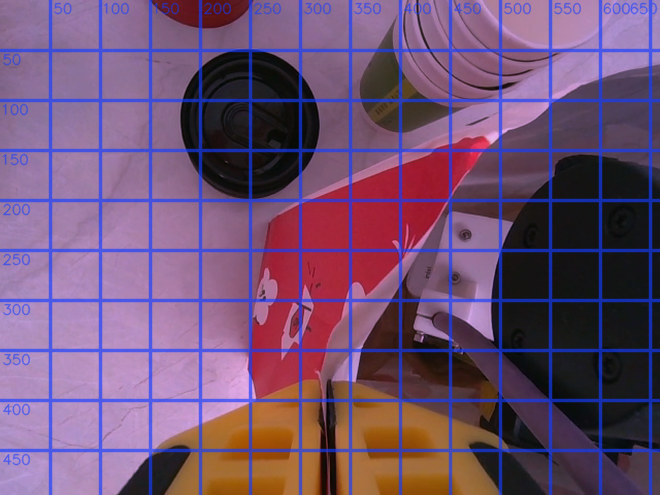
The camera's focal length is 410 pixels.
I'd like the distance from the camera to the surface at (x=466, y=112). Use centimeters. 37.4 centimetres
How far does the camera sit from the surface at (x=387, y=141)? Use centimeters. 35.2 centimetres
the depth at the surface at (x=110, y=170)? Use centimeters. 29.2 centimetres
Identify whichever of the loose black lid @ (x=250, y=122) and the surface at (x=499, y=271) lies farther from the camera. the loose black lid @ (x=250, y=122)
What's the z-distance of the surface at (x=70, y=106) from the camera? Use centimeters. 28.7 centimetres
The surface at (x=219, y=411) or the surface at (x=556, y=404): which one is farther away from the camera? the surface at (x=219, y=411)
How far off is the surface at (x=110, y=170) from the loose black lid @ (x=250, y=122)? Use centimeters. 11.0 centimetres
